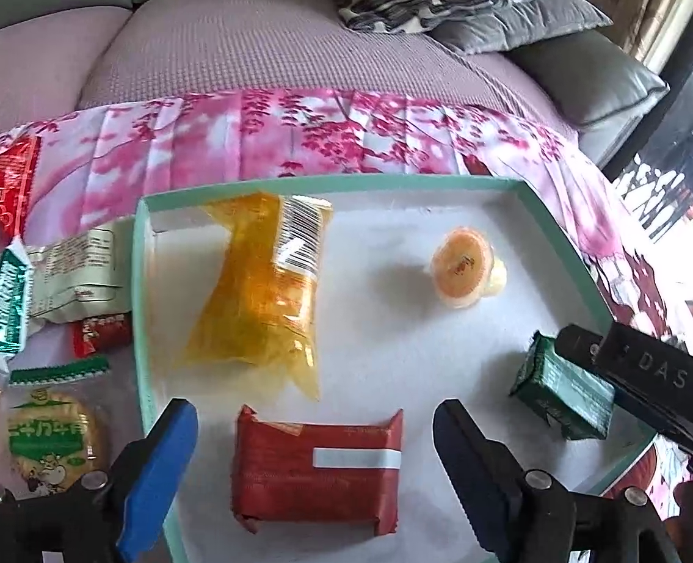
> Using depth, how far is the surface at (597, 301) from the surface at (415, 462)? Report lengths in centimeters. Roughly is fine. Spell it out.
Eighteen centimetres
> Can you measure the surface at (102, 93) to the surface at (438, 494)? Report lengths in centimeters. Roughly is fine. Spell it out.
Forty-eight centimetres
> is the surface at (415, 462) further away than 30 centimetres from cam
No
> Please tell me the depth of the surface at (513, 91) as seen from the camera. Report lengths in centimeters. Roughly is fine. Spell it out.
Fifty centimetres
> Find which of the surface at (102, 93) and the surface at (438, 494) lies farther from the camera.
The surface at (102, 93)
